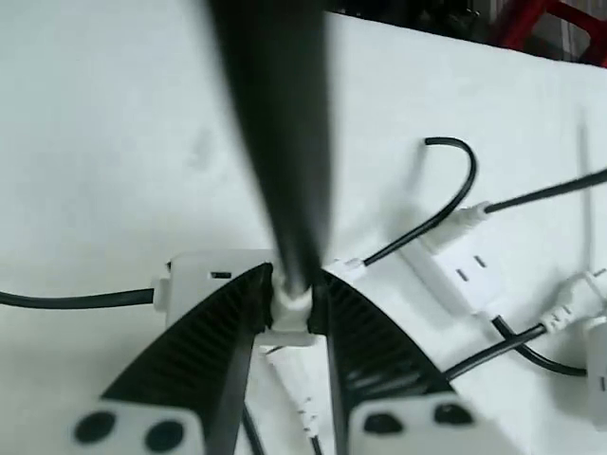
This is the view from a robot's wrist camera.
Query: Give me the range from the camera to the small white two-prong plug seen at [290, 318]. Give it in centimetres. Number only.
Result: 12.8
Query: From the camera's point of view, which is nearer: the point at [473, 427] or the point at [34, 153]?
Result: point at [473, 427]
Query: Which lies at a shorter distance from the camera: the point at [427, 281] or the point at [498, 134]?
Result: point at [427, 281]
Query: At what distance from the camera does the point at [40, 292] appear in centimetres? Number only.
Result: 21.0
